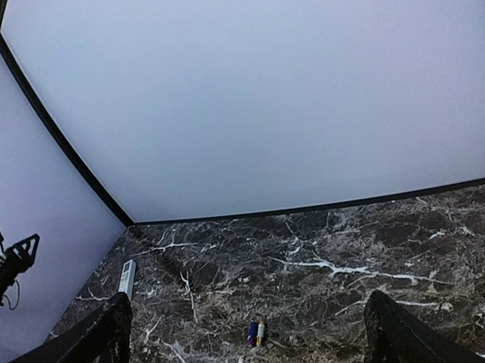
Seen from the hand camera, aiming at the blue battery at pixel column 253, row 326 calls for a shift down.
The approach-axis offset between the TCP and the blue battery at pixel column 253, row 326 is 17.9 cm.
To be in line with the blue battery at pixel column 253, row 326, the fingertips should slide 0.9 cm right.
